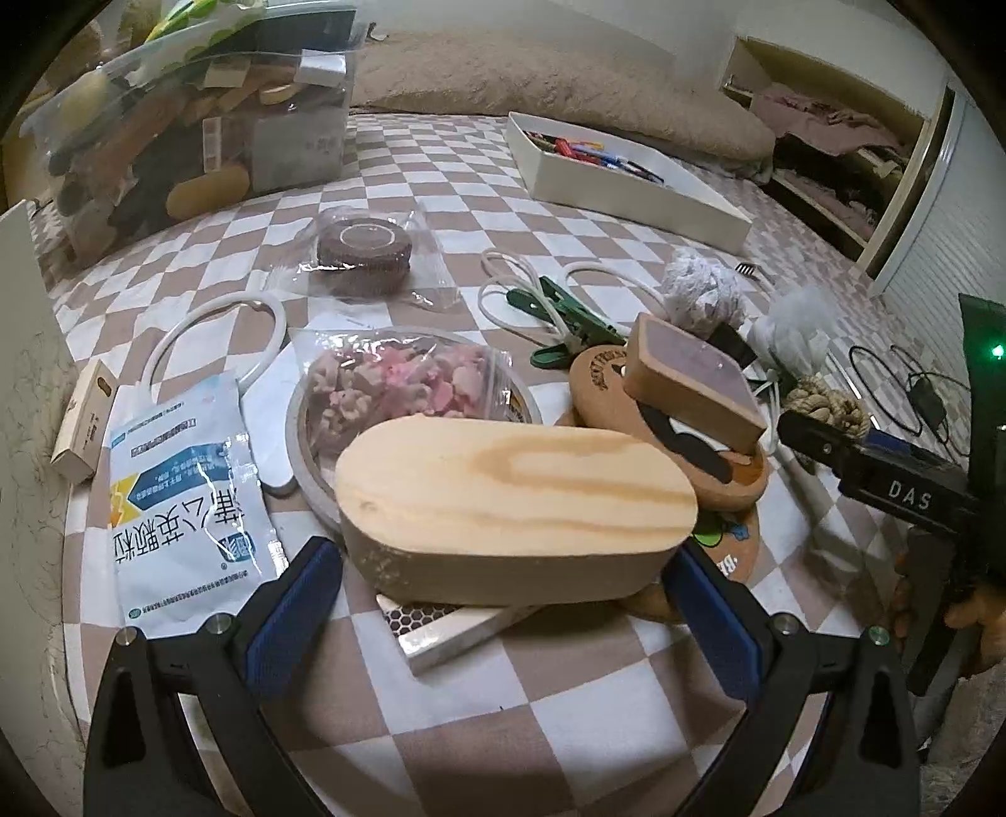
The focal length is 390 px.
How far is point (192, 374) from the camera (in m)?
0.132
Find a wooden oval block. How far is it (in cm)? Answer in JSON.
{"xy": [456, 511], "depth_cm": 7.9}
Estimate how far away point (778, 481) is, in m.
0.156
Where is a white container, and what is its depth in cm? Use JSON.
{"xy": [683, 205], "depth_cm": 32.3}
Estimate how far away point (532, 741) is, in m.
0.081
